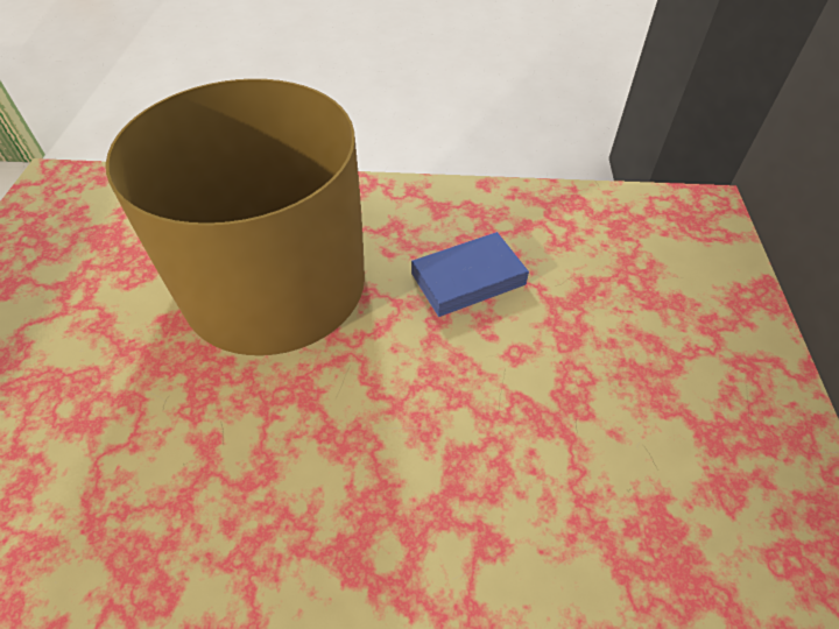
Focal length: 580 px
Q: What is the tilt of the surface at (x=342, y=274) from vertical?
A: 2 degrees
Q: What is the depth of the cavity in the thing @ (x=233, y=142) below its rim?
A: 16.2 cm
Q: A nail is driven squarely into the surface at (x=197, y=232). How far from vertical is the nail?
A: 90 degrees
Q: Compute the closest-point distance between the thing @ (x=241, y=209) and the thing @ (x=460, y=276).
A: 4.7 cm
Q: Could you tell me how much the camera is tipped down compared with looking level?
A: 51 degrees
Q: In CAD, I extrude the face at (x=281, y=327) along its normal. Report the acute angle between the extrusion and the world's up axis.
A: 87 degrees
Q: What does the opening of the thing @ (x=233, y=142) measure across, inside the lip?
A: 18.7 cm
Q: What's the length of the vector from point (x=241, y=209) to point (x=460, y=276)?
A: 24.8 cm
